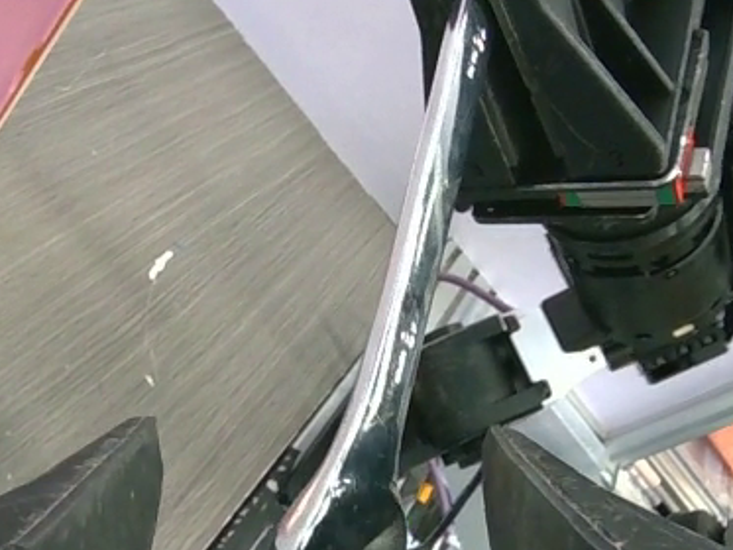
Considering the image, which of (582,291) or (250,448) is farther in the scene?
(250,448)

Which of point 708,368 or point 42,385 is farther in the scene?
point 708,368

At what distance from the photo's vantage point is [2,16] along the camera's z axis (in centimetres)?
24.1

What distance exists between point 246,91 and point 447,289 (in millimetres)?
272

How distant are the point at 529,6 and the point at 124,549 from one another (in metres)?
0.126

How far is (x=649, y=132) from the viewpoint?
7.07 inches

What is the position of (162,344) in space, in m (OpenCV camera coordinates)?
(-0.134, 0.046, 0.496)

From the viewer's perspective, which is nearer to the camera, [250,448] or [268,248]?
[250,448]

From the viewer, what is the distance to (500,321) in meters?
0.486

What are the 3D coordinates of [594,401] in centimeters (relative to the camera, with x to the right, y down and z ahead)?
(24.7, 13.9, 83.8)

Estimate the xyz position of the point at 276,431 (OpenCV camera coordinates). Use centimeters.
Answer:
(-6.3, 10.9, 52.7)

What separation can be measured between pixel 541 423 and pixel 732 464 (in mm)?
454

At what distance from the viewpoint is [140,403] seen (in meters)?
0.460

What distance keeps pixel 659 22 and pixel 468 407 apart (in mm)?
301

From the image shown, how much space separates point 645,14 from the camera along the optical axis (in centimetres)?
21.4

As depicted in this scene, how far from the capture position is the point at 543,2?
0.521ft

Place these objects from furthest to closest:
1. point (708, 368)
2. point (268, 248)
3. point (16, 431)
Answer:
point (708, 368) → point (268, 248) → point (16, 431)

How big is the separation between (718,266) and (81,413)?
335mm

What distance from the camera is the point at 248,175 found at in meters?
0.651

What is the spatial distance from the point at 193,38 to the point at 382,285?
0.278 m

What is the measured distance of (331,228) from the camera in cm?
69.7

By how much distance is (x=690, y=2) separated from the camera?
0.211m

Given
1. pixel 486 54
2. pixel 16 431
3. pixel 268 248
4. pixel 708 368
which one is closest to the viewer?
pixel 486 54
